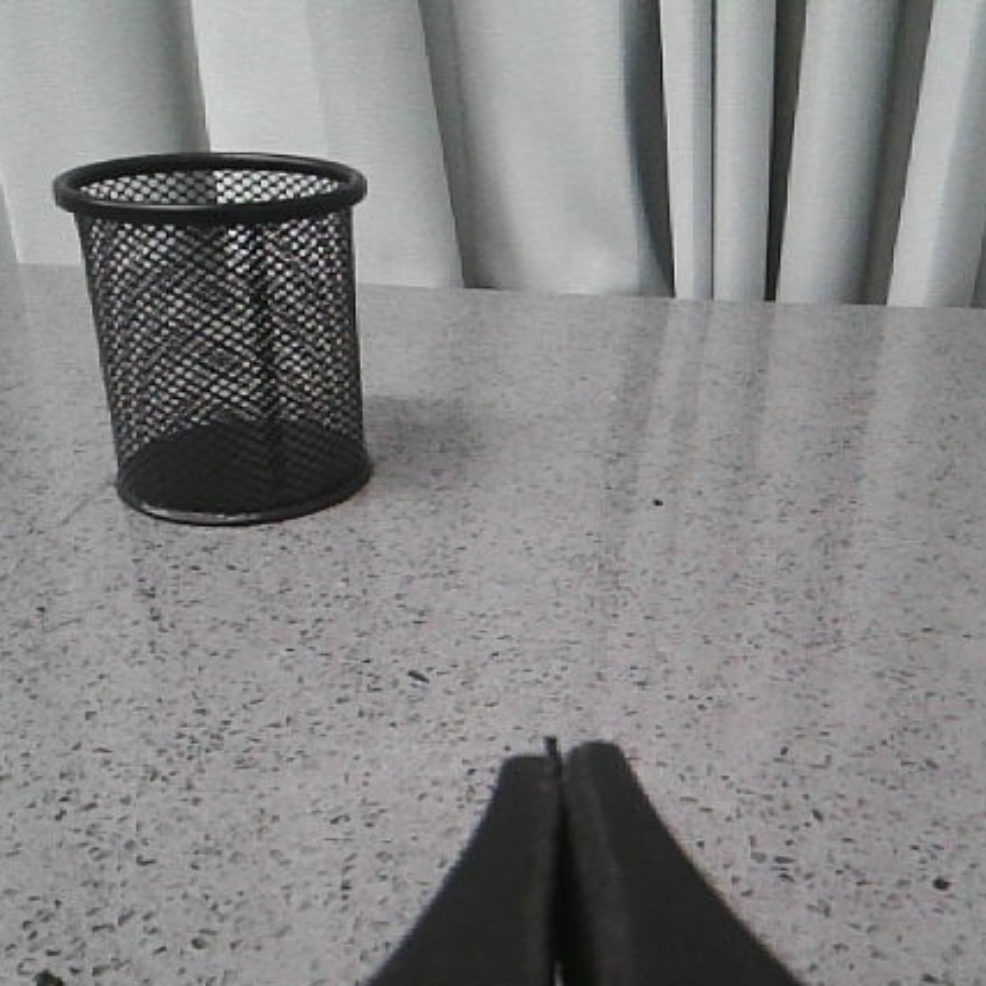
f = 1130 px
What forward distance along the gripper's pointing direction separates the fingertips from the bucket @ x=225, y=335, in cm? 22.8cm.
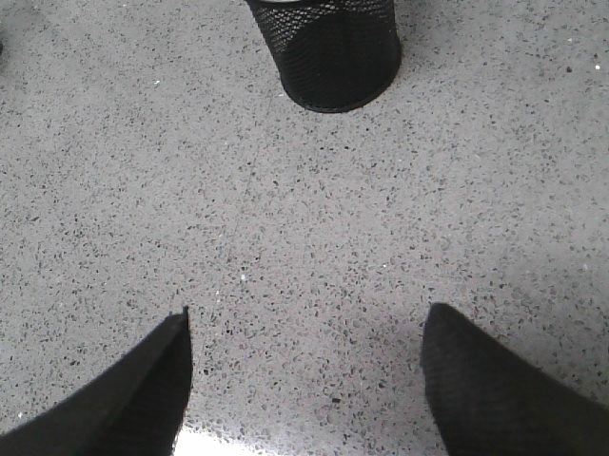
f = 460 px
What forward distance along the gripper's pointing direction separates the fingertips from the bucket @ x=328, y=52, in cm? 17.7cm.
